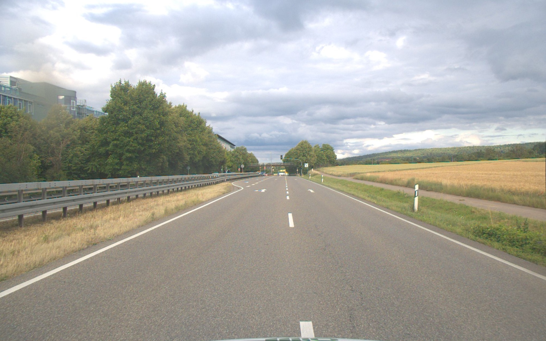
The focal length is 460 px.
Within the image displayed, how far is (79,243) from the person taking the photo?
9.06m

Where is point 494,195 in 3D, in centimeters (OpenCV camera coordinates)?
(1395, 172, 2945)

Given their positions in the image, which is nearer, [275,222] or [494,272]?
[494,272]

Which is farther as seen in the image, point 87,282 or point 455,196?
point 455,196

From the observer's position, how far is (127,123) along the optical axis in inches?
2310

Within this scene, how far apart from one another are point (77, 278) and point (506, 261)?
22.2 ft

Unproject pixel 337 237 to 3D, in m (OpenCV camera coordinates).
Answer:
(1.38, 1.52, 10.48)

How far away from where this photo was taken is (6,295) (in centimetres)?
551

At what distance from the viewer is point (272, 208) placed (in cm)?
1807

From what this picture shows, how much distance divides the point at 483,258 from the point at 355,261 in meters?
2.32

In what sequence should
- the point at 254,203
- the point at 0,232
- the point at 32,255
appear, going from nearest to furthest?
the point at 32,255 → the point at 0,232 → the point at 254,203

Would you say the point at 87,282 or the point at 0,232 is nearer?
the point at 87,282

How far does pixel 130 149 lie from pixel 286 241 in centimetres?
5019

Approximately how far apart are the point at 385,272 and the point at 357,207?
12.3 metres

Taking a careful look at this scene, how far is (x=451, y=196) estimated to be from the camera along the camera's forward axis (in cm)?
3299

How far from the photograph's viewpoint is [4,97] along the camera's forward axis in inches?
2736

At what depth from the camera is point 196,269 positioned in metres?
7.04

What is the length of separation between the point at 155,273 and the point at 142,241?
311 cm

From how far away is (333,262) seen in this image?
7624 mm

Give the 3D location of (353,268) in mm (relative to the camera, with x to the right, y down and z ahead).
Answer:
(1184, 1501, 7204)

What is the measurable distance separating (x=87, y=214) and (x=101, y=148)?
49129mm

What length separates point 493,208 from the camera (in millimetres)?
23572

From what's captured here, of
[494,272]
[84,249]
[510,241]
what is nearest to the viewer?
[494,272]
